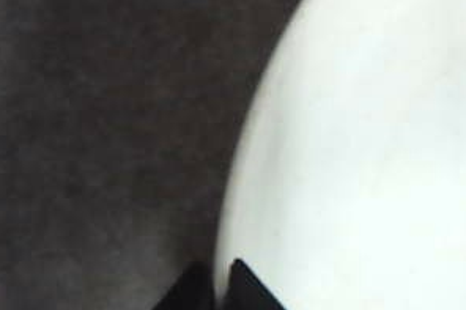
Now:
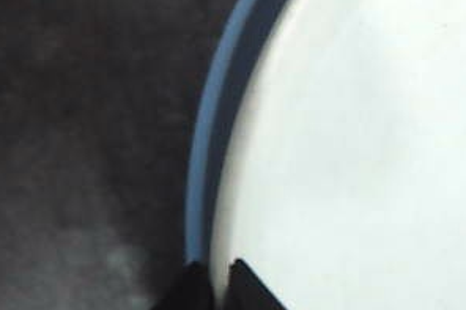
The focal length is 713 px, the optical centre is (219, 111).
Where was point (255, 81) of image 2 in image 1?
moved
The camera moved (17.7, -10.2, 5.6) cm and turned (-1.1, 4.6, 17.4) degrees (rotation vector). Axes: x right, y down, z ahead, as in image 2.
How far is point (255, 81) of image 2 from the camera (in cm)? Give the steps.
Match in image 1: it moved, so can't triangulate
Depth ≈ 12.2 cm
